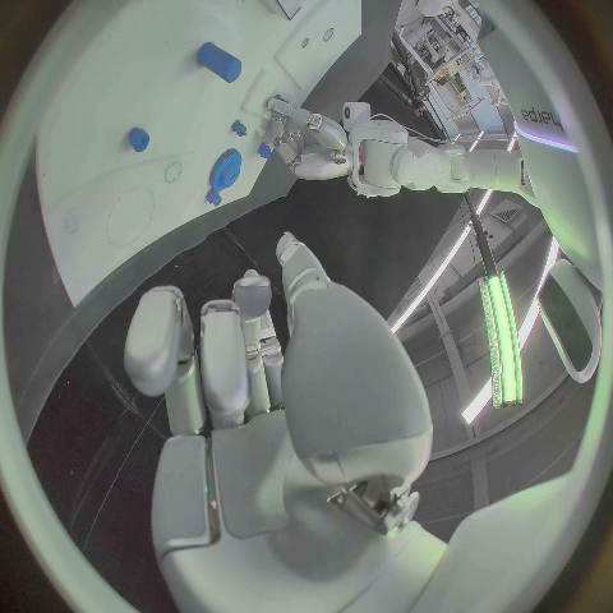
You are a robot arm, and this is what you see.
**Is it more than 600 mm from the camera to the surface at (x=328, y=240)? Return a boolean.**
True

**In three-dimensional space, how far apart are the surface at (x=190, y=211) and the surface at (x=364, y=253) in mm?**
1176 mm.

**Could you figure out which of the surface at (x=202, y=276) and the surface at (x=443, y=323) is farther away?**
The surface at (x=443, y=323).

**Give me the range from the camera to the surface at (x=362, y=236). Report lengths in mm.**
1155 mm.

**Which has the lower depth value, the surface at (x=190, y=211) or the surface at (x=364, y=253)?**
The surface at (x=190, y=211).

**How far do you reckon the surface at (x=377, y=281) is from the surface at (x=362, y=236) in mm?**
314 mm.

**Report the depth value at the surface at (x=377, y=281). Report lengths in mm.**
1270 mm.

